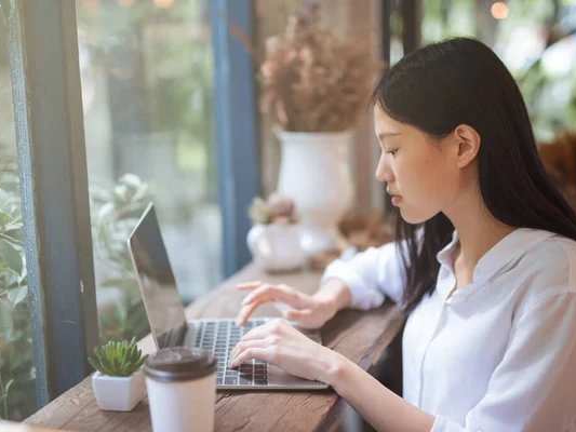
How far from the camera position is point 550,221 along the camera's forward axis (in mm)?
1334

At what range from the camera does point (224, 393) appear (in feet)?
4.02

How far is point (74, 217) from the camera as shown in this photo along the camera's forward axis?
1.27 metres

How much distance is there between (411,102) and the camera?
1331 mm

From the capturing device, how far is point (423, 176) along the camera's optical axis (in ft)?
4.41

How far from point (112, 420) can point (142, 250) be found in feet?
1.05

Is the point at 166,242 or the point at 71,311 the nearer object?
the point at 71,311

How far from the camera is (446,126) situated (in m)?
1.31

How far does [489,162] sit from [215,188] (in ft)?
4.31

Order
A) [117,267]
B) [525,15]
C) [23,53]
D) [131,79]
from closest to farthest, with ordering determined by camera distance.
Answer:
[23,53] → [117,267] → [131,79] → [525,15]

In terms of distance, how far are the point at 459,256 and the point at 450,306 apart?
0.53ft

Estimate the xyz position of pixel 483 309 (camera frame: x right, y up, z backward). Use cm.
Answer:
(34, -16, -133)

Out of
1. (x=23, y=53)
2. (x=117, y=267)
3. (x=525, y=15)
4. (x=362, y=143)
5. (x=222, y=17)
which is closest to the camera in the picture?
(x=23, y=53)

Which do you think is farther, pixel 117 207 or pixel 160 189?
pixel 160 189

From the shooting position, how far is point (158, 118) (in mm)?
2091

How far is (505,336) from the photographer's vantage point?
1.26 meters

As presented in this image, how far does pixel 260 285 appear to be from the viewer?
1582mm

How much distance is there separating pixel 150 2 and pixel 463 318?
1.24 meters

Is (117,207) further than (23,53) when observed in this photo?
Yes

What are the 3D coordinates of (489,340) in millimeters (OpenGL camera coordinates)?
(338, -210, -1271)

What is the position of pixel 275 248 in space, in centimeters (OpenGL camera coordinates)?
(-4, -9, -208)

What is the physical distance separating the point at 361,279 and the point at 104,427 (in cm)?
78

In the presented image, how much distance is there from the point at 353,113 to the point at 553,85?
6.36 ft
